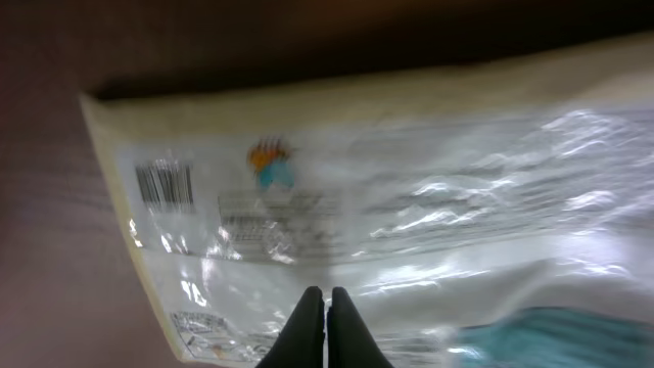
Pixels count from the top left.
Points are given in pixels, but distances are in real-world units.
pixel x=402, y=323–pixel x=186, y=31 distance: 15.2 centimetres
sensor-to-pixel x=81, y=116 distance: 14.6 centimetres
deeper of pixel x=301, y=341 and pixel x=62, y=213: Pixel x=62, y=213
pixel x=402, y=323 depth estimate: 15.3 centimetres
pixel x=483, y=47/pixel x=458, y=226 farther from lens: Pixel x=458, y=226
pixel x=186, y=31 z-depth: 11.9 centimetres
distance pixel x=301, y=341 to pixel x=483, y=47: 9.8 centimetres
